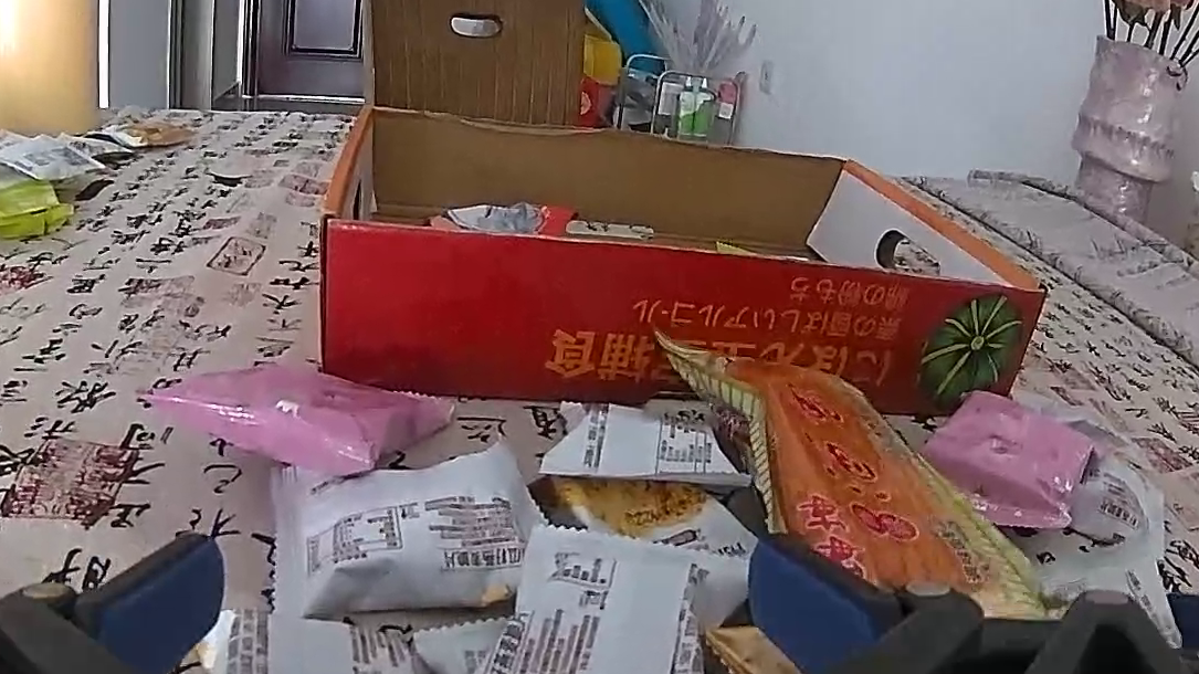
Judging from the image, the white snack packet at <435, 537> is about 6.6cm long.
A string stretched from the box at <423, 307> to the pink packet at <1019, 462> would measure 23.5cm.
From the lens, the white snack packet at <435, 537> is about 21.6cm away.
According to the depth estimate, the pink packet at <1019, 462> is 26.2cm from the camera.
